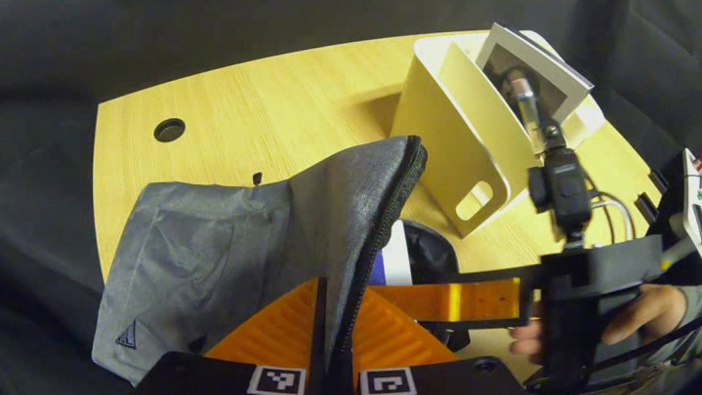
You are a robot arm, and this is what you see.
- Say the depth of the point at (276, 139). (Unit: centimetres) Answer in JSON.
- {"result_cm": 46.2}
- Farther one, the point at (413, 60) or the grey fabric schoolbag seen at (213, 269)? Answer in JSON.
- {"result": "point at (413, 60)"}
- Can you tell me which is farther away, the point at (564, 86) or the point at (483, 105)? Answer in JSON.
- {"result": "point at (483, 105)"}
